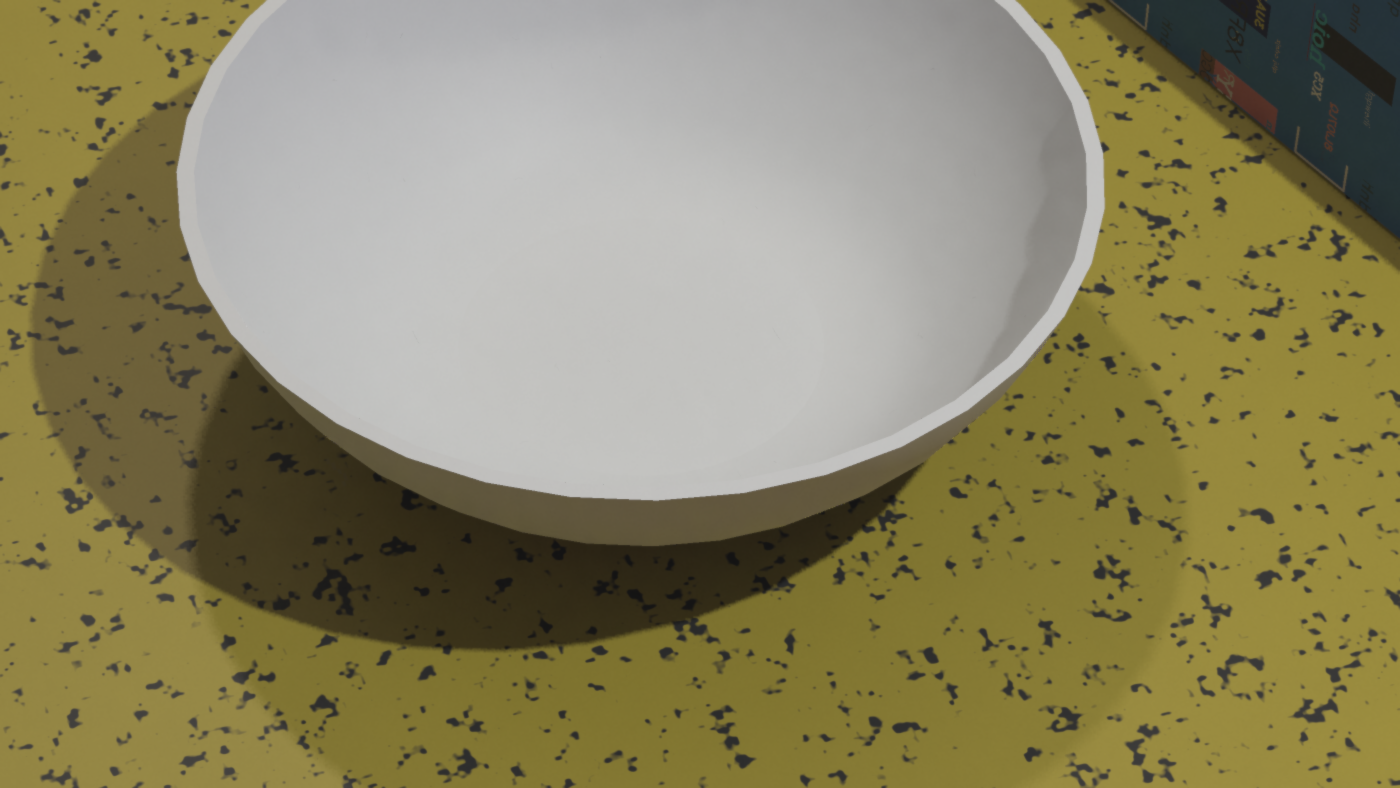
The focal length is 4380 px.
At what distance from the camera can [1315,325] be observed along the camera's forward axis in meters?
0.807

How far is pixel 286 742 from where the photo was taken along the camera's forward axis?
735 millimetres

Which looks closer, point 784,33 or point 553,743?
point 553,743

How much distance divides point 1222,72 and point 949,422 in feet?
0.505

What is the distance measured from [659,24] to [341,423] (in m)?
0.141

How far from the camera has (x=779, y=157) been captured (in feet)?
2.700

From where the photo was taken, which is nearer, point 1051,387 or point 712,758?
point 712,758

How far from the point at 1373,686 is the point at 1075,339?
0.095 meters

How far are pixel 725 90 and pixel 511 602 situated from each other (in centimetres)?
12.2

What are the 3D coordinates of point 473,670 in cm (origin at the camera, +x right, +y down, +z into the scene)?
(-3.9, 4.7, 74.6)

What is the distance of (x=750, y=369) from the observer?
0.792m

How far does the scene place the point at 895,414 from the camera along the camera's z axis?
775 mm

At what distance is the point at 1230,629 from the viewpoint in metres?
0.755

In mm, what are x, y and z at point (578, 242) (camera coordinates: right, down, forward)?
(-23, -28, 815)

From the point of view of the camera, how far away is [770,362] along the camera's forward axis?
79.3 centimetres

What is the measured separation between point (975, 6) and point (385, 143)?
11.2 cm

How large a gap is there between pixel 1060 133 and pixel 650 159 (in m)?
0.087

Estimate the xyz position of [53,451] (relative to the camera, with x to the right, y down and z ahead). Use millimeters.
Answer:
(-115, 10, 782)

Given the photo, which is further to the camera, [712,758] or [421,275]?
[421,275]

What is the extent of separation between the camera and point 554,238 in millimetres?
816

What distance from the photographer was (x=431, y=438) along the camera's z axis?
77.5 cm
